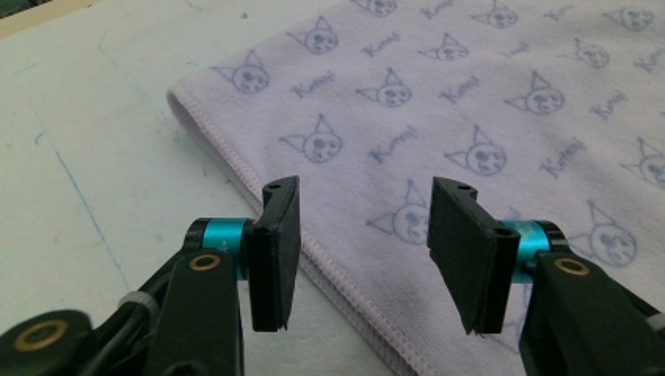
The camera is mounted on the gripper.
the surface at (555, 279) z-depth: 6.4cm
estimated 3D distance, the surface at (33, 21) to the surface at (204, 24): 15.4cm
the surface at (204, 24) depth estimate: 24.1cm
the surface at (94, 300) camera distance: 13.9cm
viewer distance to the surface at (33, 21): 27.3cm
